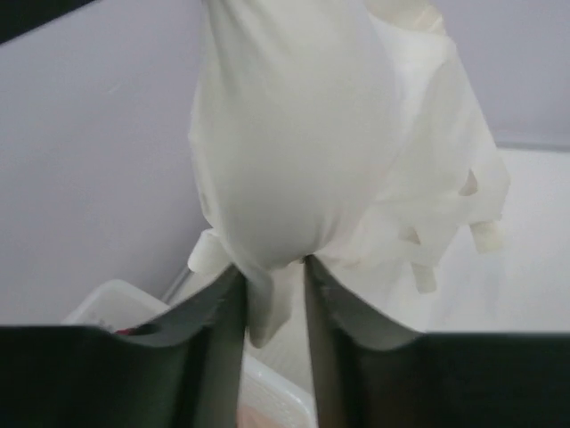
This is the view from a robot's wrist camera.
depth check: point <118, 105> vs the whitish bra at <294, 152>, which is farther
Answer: Point <118, 105>.
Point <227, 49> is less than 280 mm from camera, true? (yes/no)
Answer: Yes.
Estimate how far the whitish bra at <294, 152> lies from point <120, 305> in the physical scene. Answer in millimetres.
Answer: ~396 mm.
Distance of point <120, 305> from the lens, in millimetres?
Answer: ~434 mm.
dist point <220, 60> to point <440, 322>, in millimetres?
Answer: ~361 mm.
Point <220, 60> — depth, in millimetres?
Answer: ~117 mm.
